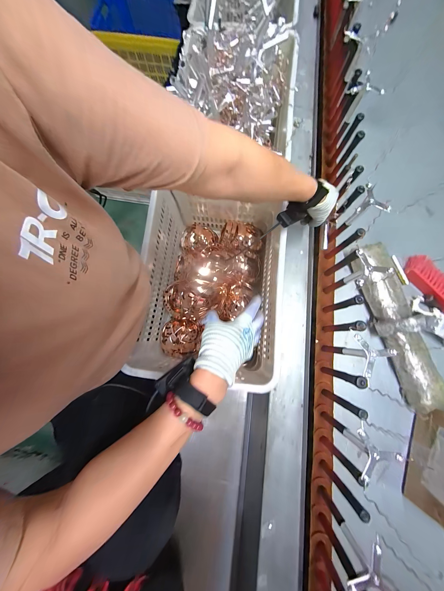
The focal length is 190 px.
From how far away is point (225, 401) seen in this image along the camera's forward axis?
2.192 feet

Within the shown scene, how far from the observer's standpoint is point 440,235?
1.964ft

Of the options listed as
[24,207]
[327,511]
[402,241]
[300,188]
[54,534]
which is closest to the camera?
[24,207]

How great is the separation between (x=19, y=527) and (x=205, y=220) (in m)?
0.724

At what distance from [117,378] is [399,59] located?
5.109 ft

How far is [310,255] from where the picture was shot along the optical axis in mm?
544

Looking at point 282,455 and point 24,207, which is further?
point 282,455

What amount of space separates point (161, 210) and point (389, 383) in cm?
75.6

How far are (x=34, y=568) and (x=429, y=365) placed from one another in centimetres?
71.1

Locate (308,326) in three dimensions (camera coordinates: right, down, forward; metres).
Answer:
(0.235, 0.083, 0.529)

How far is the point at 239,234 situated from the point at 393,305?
18.11 inches

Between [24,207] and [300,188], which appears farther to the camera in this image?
[300,188]

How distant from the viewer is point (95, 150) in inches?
5.77

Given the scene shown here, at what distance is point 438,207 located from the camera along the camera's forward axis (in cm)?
58.5

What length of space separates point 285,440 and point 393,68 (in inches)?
56.91

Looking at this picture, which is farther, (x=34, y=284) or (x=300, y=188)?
(x=300, y=188)

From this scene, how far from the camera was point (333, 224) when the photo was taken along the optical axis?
538 mm

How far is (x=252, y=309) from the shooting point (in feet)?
1.190

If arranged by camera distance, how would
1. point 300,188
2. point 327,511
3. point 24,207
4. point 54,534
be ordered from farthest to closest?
1. point 327,511
2. point 300,188
3. point 54,534
4. point 24,207

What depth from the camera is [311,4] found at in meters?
0.841

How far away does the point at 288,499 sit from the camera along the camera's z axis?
443mm

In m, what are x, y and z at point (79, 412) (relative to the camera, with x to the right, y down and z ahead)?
(-0.252, 0.207, 0.344)

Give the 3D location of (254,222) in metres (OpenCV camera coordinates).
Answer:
(0.114, -0.254, 0.674)
